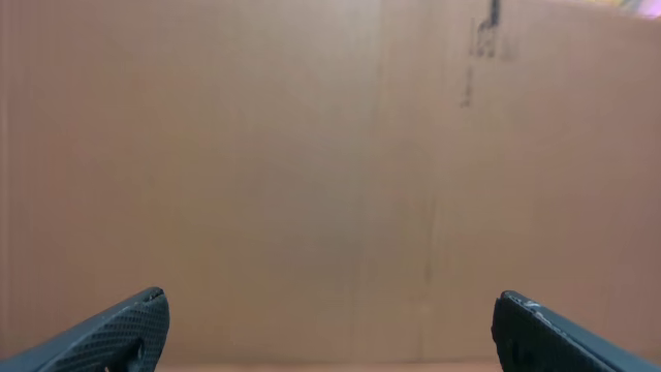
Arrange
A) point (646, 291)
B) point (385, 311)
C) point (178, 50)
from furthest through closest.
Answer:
point (646, 291) → point (385, 311) → point (178, 50)

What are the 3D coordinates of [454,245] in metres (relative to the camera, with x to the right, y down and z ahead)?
(0.244, 0.116, 0.664)

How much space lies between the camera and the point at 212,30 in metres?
0.582

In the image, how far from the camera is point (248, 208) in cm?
60.4

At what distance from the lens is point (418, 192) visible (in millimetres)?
643

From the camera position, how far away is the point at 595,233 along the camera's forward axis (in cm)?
71.6

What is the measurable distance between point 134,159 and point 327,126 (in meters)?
0.346

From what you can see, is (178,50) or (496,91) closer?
(178,50)

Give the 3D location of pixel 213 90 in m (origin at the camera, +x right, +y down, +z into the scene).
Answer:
(-0.208, -0.169, 0.588)

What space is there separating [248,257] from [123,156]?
28.3 cm

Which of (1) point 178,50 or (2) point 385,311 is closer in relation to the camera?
(1) point 178,50

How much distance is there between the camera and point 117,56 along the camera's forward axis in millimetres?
574

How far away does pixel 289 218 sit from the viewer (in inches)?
24.10

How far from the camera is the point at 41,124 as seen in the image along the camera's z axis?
572 millimetres

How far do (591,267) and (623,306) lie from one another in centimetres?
12.8

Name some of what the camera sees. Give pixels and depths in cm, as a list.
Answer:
- plain cardboard wall [311, 155]: 60.9 cm

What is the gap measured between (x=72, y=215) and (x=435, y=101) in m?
0.690

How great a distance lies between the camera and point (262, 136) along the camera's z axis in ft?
1.966
